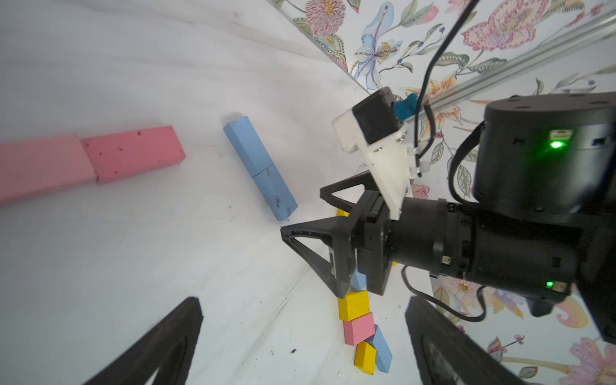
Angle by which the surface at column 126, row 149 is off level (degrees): 2
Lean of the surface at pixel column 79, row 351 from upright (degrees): 90
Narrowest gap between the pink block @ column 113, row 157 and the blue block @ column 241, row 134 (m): 0.057
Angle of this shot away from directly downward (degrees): 49
